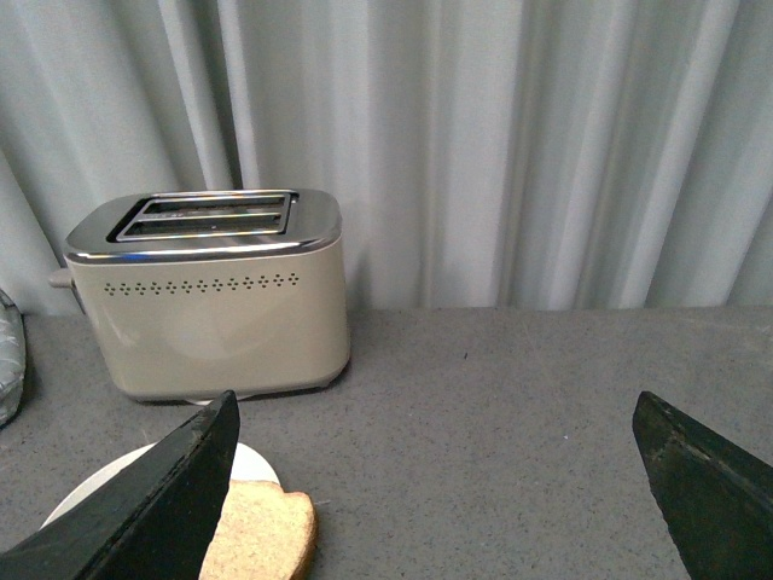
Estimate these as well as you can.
Sweeping sideways from the photo's centre, which direction gets you to the toaster before you hit the edge, right or left? -> left
If the gripper slid straight sideways into the toaster, which side of the toaster, as the camera sees it, would not take the hit, left or right? -> left
